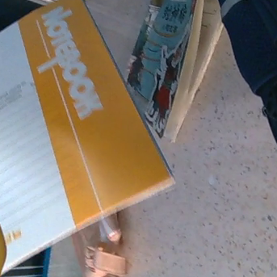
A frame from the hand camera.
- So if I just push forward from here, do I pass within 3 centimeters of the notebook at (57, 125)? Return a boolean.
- false
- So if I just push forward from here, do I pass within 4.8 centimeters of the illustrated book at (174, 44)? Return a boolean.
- true
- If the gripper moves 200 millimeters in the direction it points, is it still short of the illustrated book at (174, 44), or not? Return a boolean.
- true
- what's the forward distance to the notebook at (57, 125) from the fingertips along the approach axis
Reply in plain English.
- The remaining forward travel before the fingers are even with the notebook at (57, 125) is 4.8 inches.
